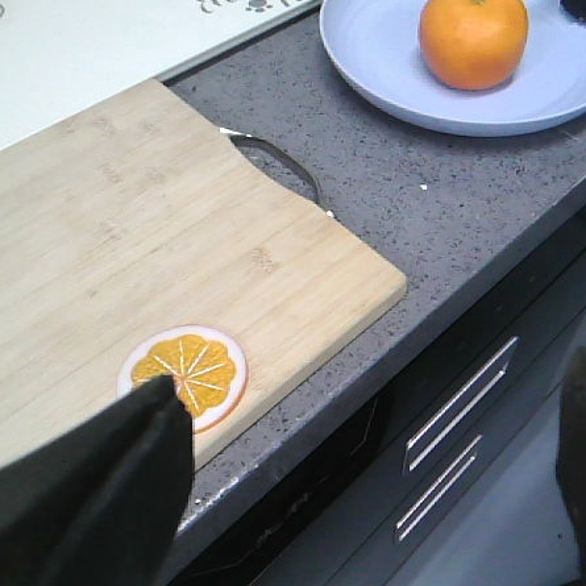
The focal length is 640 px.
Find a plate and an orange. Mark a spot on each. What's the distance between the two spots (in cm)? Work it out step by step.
Plate: pixel (574, 63), depth ≈ 48.0 cm
Orange: pixel (472, 37), depth ≈ 42.0 cm
Difference across the image ≈ 8.4 cm
Depth difference = 48.0 − 42.0 = 6.0 cm
Total distance = √(difference across the image² + depth difference²) = √(8.4² + 6.0²) = 10.3 cm
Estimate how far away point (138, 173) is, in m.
0.39
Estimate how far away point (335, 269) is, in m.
0.35
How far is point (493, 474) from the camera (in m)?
1.16
